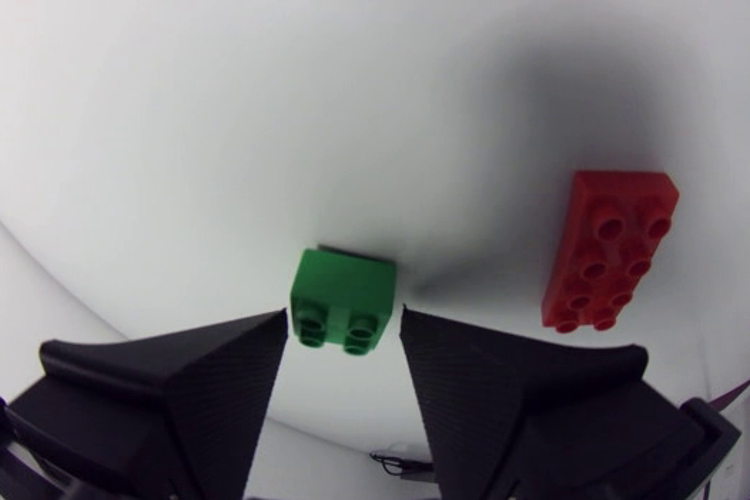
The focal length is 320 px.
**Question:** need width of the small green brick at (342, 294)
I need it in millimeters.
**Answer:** 32 mm.

